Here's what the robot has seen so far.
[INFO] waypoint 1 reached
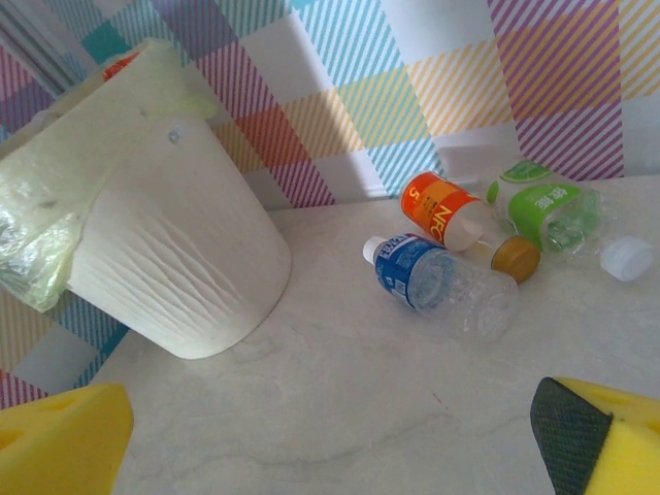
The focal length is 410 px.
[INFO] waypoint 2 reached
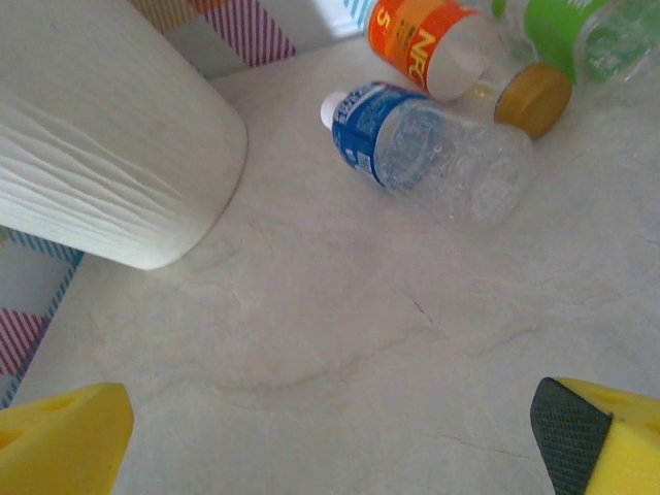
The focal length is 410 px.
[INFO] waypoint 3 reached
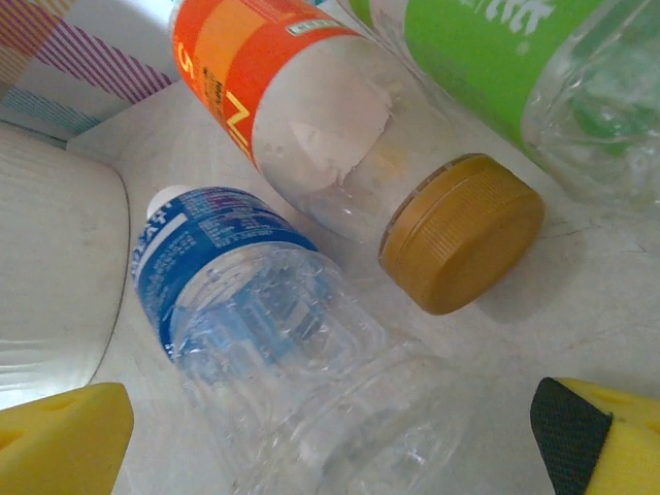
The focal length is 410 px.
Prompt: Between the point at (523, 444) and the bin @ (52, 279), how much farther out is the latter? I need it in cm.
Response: 16

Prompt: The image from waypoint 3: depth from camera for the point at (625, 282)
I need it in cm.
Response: 10

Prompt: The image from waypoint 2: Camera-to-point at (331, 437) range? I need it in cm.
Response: 25

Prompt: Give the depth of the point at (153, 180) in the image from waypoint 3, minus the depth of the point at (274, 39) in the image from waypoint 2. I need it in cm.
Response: -15

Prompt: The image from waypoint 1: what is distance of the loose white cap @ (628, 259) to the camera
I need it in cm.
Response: 30

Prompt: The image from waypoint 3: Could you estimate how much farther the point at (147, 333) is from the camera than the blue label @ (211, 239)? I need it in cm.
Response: 14

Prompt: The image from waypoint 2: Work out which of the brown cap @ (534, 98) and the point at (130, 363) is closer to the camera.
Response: brown cap @ (534, 98)

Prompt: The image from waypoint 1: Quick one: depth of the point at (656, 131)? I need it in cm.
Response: 36

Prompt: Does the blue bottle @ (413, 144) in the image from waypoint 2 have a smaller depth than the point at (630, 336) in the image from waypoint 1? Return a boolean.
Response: true

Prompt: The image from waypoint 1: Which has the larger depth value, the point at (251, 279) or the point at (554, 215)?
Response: point at (251, 279)

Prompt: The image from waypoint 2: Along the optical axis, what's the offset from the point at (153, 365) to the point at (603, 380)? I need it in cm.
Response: -20

